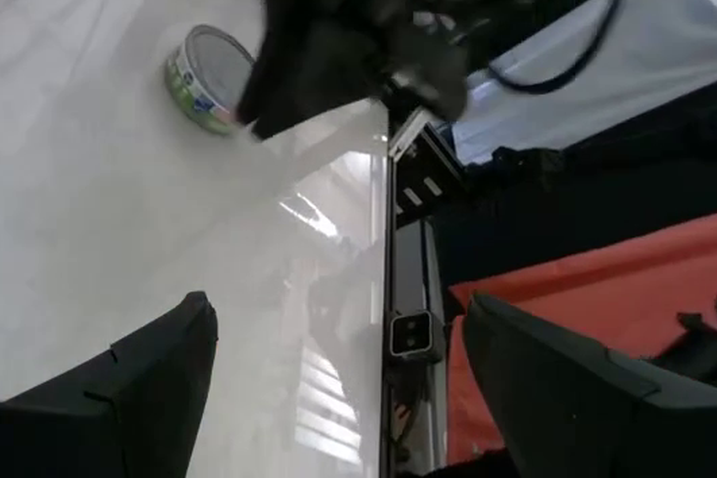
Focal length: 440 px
Depth-wise, along the approach, the can lies in front of the fingers by 27.2cm.
Lining my fingers up with the can takes a sideways move of 8.2cm left.
Going by the hand-eye camera, the hand must shift toward the can up.
